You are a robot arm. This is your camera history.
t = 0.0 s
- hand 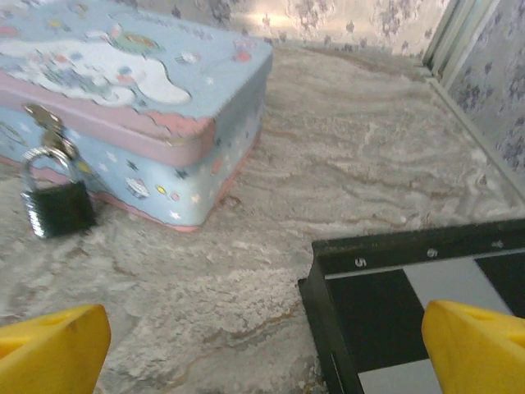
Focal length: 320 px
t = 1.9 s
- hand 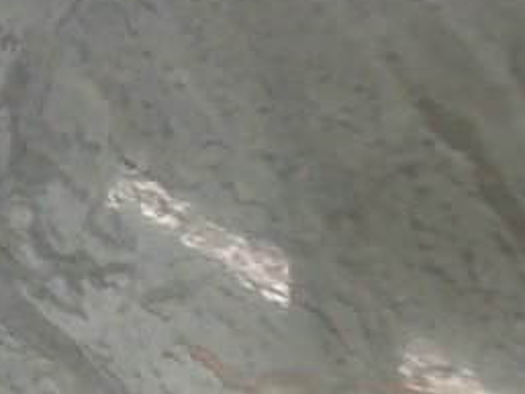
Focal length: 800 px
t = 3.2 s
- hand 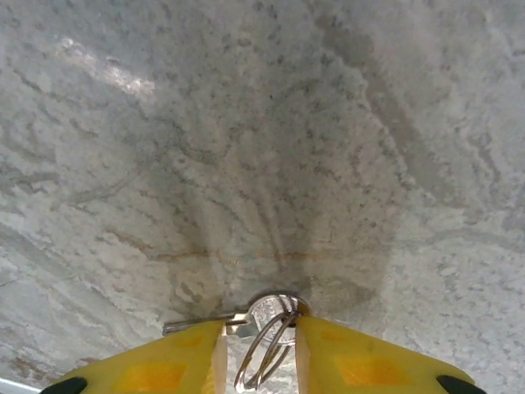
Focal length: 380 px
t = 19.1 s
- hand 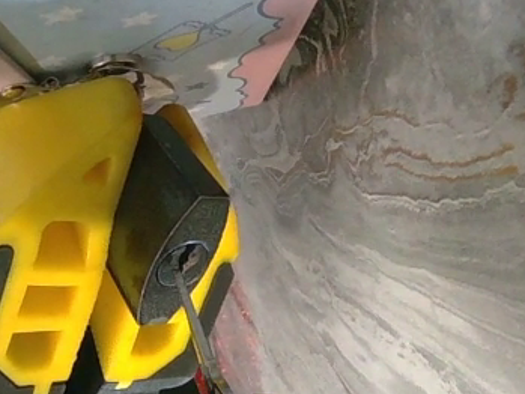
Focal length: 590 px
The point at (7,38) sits 4 inches from the camera.
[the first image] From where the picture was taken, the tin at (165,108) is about 6 inches away.
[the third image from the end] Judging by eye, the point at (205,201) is 6 inches from the camera.
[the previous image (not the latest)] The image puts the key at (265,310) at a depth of 4 inches.
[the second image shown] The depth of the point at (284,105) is 5 inches.
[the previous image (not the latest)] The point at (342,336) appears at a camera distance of 3 inches.
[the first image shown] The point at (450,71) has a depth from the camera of 18 inches.
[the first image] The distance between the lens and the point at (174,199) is 7 inches.
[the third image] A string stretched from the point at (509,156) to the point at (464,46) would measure 1 inch.
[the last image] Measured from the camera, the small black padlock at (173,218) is 4 inches away.
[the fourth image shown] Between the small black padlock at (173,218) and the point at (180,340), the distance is 2 inches.
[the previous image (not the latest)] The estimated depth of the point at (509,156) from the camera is 3 inches.
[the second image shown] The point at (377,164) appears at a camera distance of 5 inches.
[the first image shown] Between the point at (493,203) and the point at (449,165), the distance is 2 inches.
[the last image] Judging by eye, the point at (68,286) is 5 inches from the camera.
